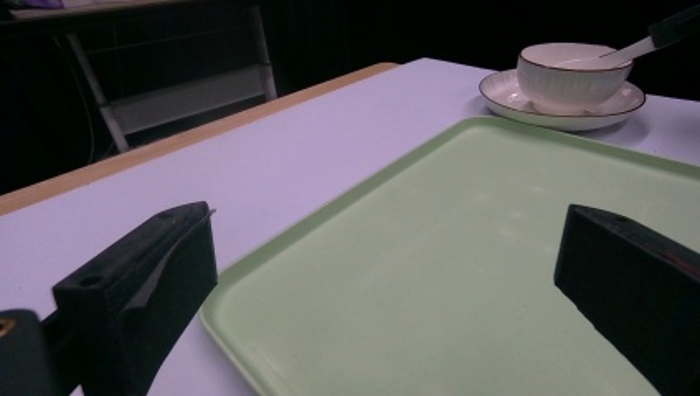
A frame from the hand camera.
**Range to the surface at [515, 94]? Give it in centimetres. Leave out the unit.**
49.4

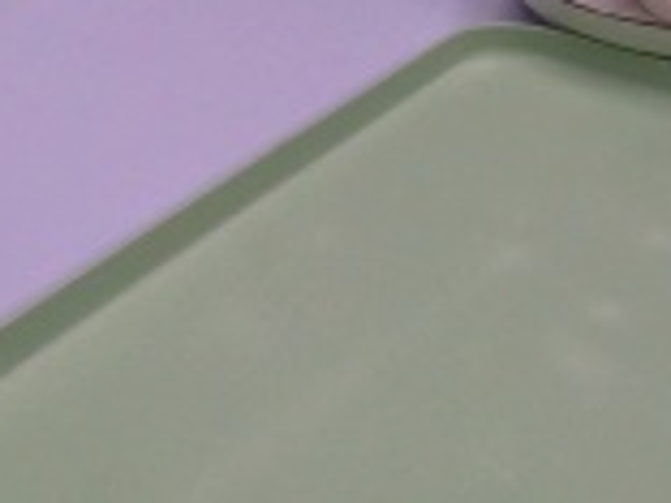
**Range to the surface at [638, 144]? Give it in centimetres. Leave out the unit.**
40.1

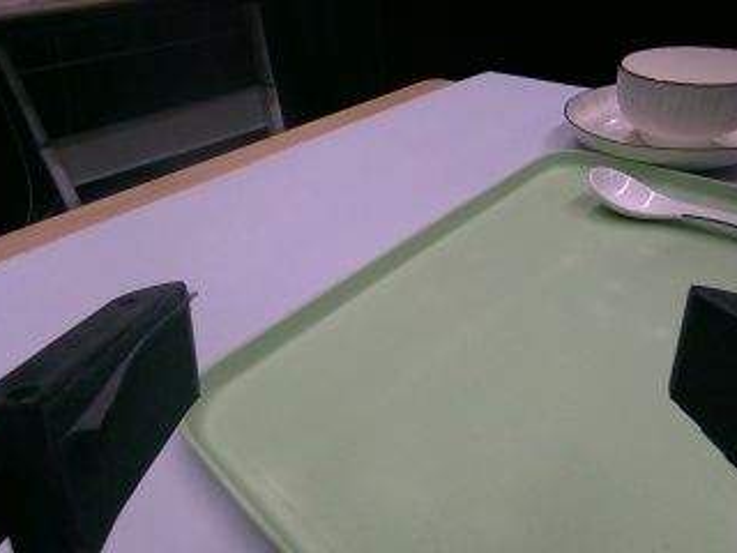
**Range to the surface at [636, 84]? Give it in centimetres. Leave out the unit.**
41.9

